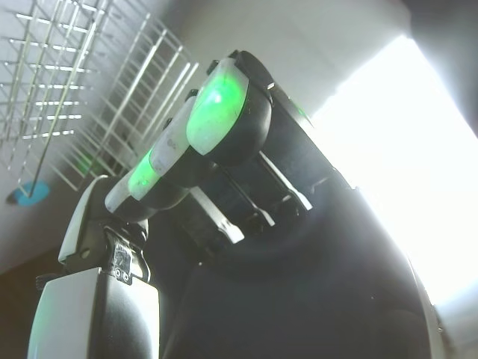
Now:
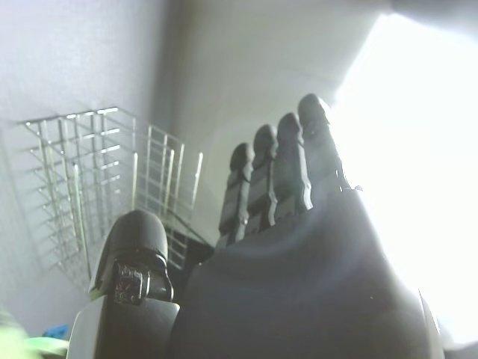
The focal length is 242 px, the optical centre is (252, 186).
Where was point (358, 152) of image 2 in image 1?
[333, 145]
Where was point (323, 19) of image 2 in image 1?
[356, 14]
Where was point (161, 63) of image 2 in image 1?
out of view
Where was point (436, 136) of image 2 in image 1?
[396, 154]
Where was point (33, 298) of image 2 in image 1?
out of view
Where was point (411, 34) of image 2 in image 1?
[415, 62]
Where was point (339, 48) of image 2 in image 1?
[357, 46]
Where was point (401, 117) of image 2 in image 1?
[378, 128]
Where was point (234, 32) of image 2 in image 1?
out of view
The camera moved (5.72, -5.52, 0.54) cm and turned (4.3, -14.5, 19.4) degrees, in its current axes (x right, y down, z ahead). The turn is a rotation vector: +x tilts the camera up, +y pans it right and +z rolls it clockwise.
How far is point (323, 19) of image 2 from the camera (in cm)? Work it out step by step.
Match in image 1: (356, 14)
Lens distortion: small
Corrected for the turn = (356, 14) rotated by (-4.3, 14.5, -19.4) degrees = (360, -14)
Parallax in x = 360 - 323 = 37 px
Pixels from centre = 360 - 252 = 108 px
Depth = (focal length * move right - pixels from centre * move ahead) / parallax = (242 * 5.72 - 108 * 0.54) / 37 = (1384.24 - 58.32) / 37 = 1325.92 / 37 = 35.8 cm
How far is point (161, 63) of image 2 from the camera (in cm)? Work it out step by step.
Match in image 1: out of view, so can't triangulate
Depth by eye ≈ 39.9 cm
